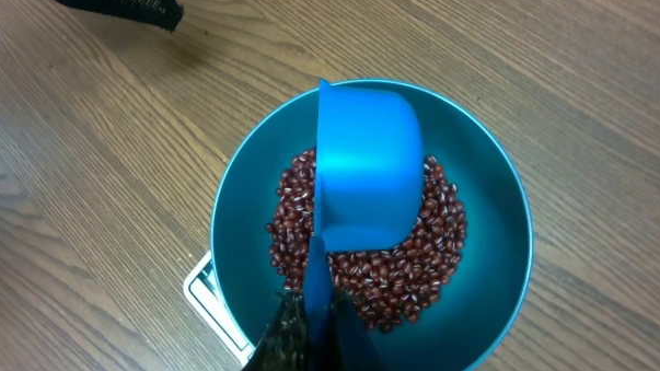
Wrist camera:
<question>Does the photo show a blue bowl?</question>
<answer>Yes</answer>
<question>Give an estimate of the distance between the surface at (400,33) and the surface at (87,111). Give it in centimeters. A rough figure will do. Number only.</question>
<answer>31</answer>
<question>How far away does the surface at (564,296) sit from the point where this was shot, in centimeters? A rough figure will do. Number only.</question>
<answer>26</answer>
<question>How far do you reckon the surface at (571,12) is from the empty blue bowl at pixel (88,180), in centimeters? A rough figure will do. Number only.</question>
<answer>No empty blue bowl in view</answer>
